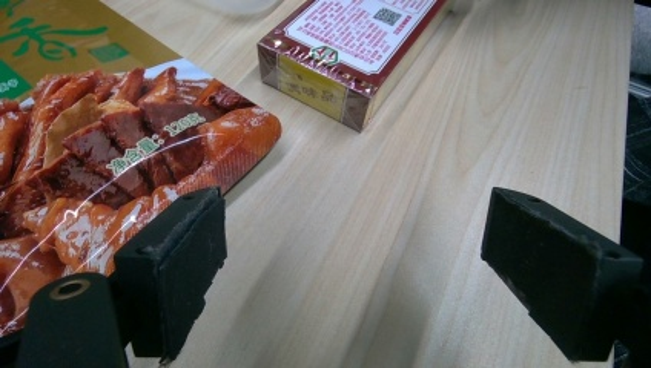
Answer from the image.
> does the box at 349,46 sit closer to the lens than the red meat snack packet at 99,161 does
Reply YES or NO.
NO
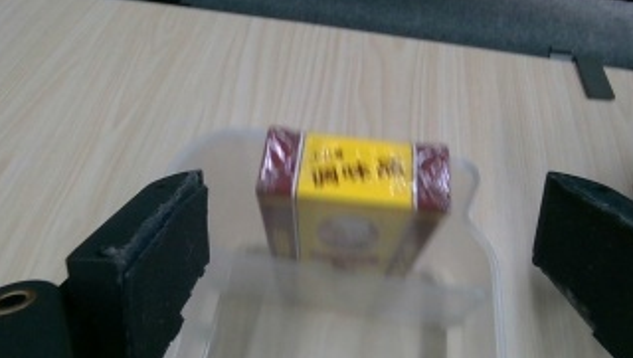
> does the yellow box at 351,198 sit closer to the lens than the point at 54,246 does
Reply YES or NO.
YES
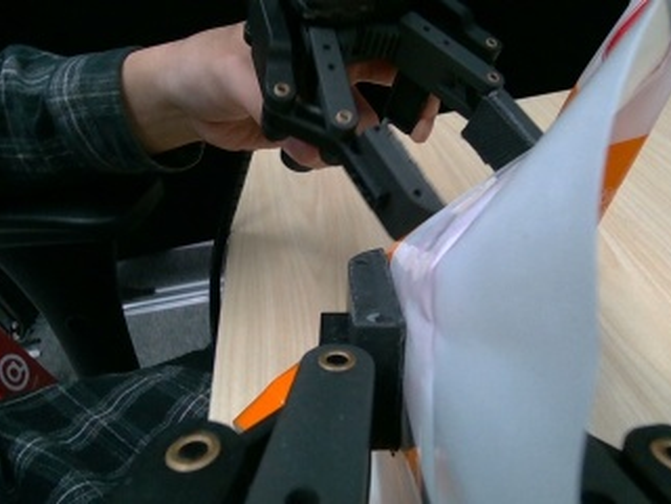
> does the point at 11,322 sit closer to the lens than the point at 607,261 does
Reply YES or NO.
NO
